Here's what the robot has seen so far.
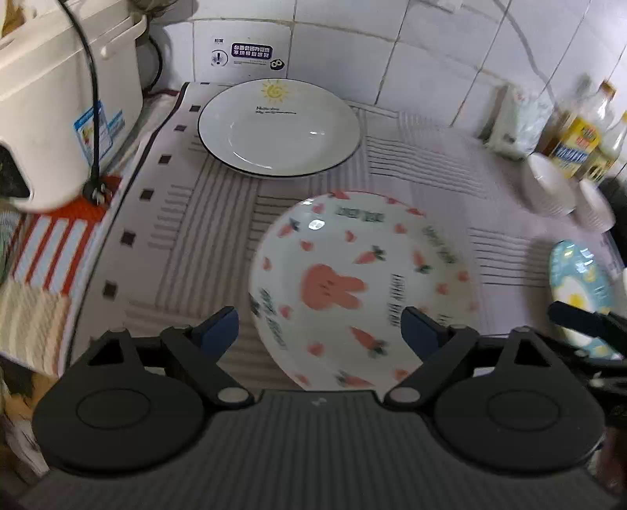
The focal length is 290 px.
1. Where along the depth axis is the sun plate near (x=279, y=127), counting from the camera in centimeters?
~36.5 centimeters
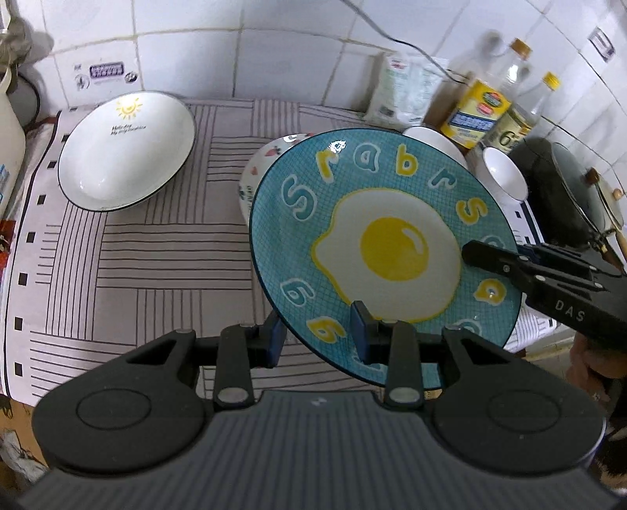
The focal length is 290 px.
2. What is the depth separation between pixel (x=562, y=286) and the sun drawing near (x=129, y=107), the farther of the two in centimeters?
~20.2 centimeters
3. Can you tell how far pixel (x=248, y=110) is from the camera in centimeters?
~40.2 centimeters
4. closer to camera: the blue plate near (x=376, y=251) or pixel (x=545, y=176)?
the blue plate near (x=376, y=251)
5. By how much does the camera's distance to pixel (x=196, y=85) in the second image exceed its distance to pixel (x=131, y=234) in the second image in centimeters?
~8.7 centimeters
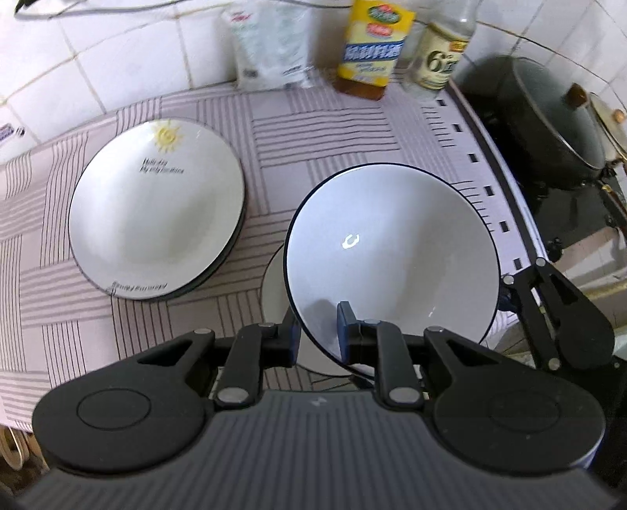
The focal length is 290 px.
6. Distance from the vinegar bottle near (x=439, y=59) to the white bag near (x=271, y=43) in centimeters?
~23.2 centimeters
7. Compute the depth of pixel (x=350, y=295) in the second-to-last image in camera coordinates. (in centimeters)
~17.0 centimeters
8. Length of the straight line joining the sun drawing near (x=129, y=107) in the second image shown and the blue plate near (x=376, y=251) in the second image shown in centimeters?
~40.2 centimeters
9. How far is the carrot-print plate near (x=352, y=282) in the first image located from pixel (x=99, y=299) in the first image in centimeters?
~24.1 centimeters
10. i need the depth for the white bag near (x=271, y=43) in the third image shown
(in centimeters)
~29.1 centimeters
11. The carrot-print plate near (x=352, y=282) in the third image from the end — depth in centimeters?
~26.1 centimeters
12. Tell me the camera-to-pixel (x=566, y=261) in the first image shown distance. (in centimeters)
~31.6 centimeters
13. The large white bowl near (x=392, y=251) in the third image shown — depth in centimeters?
~18.0 centimeters
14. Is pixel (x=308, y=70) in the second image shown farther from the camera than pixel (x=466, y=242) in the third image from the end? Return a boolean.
true
